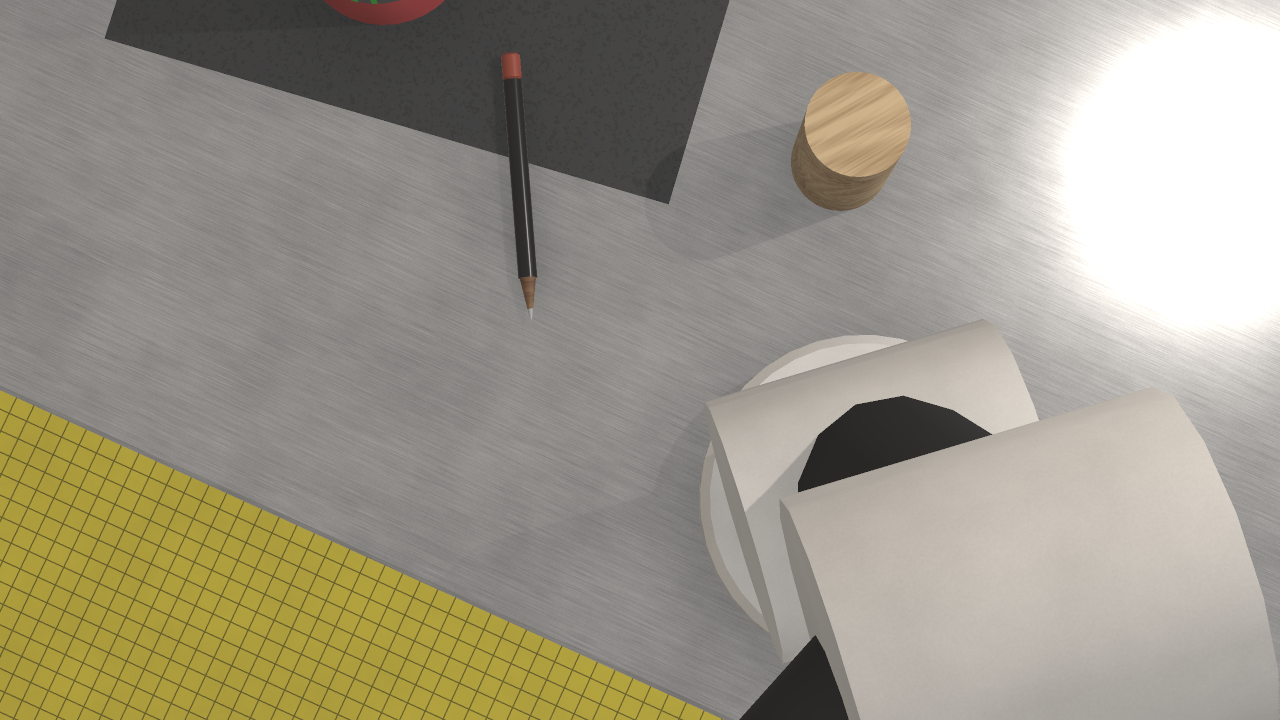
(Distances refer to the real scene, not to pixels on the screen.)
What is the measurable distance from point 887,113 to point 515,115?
174 millimetres

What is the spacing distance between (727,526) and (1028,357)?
156mm

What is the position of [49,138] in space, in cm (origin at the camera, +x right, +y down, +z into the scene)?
(-25.9, -9.7, 113.1)

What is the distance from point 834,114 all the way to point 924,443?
0.235 m

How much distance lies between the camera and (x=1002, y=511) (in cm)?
71.1

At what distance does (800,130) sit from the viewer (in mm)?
1071

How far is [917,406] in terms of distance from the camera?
0.933 meters

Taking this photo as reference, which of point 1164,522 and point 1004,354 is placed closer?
point 1164,522

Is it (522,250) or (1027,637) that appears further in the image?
(522,250)

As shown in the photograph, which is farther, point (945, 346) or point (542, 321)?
point (542, 321)

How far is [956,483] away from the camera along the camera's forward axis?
724mm

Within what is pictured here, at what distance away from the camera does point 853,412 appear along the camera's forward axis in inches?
37.71

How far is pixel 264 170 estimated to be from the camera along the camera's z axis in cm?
113.0

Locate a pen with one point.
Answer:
(519, 176)

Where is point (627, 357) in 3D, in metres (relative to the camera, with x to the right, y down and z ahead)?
(-0.005, -0.001, 1.123)

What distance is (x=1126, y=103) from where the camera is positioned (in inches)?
44.68

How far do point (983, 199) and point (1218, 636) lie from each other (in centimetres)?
45.2

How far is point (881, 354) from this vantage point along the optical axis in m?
0.999
